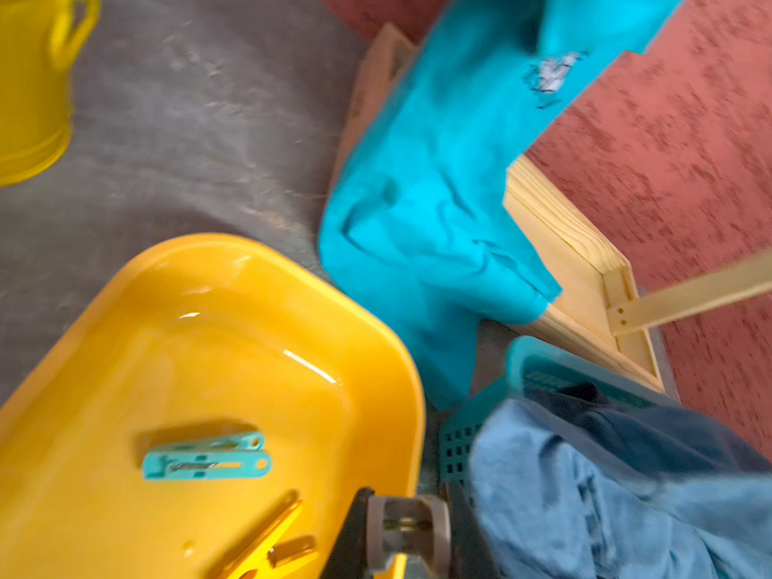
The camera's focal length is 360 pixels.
Straight-line distance, gripper fingertips to the yellow plastic clothespin seen at (x=260, y=558)? A rough figure will do. Tell me briefly.
About 13 cm.

Let me know the depth of the small grey plastic clothespin seen at (x=408, y=529). A rough figure will do. Tell me briefly.
Its depth is about 8 cm.

Left of the end effector or right of it, where's the teal plastic clothespin seen at (x=206, y=461)? Tell me briefly.
The teal plastic clothespin seen at (x=206, y=461)? left.

How deep is the teal plastic clothespin seen at (x=206, y=461) relative to the fingertips, in the gripper's pointing direction? A rough figure will do. Tell me briefly.
Approximately 6 cm.

